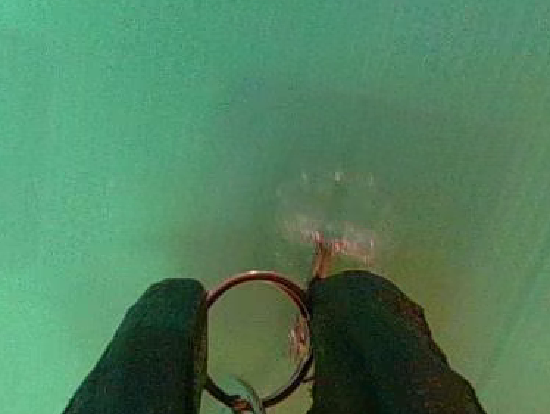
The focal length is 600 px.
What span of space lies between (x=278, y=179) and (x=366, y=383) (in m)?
0.048

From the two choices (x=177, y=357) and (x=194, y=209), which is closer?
(x=177, y=357)

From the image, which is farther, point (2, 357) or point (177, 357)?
point (2, 357)

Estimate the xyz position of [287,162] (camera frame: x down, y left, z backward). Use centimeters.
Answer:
(-0.8, -0.2, -11.1)

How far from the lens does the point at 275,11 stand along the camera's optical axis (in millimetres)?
103

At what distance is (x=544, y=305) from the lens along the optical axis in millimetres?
116

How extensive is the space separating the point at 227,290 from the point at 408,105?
1.88 inches

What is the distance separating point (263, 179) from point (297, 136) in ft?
0.033

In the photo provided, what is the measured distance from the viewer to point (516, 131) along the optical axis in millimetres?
106

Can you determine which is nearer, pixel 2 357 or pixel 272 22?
pixel 272 22

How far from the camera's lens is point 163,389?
6.8cm

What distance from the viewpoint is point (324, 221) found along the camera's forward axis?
0.371ft

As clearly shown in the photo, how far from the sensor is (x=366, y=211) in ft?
0.367

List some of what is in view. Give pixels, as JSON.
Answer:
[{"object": "clear hook", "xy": [331, 233]}]

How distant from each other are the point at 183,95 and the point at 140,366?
0.182 ft

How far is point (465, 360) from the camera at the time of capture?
12.0 centimetres

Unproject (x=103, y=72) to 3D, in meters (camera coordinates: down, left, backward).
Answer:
(-0.025, 0.032, -0.110)

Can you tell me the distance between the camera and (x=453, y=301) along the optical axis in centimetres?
11.6
